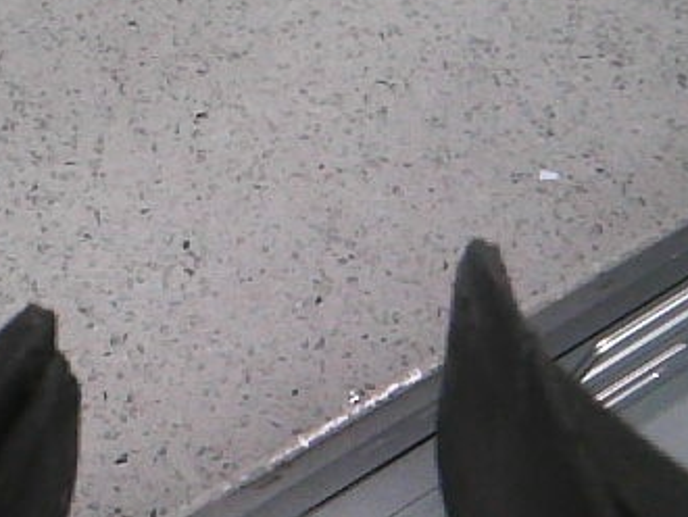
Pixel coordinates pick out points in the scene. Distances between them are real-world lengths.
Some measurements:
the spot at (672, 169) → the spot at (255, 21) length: 5.1 inches.
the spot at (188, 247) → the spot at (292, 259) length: 1.1 inches.
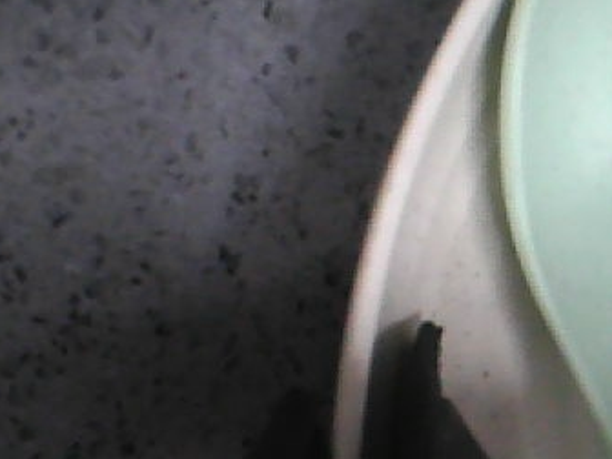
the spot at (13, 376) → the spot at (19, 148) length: 1.2 inches.
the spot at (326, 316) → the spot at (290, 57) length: 1.5 inches.
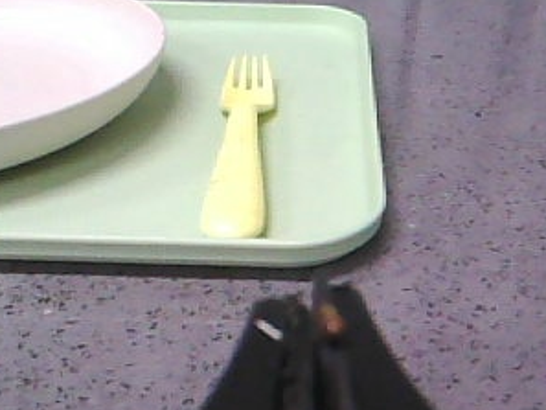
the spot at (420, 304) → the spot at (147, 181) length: 4.9 inches.
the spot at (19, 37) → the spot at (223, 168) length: 8.2 inches.
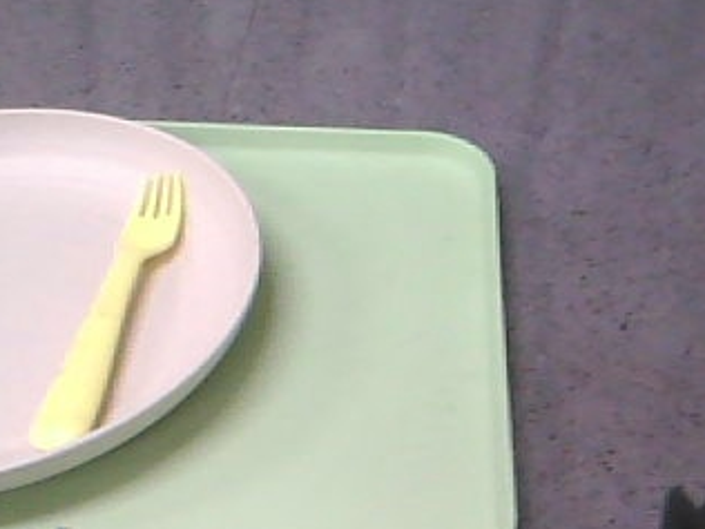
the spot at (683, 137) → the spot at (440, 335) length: 7.7 inches.
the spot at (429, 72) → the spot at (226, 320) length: 9.3 inches.
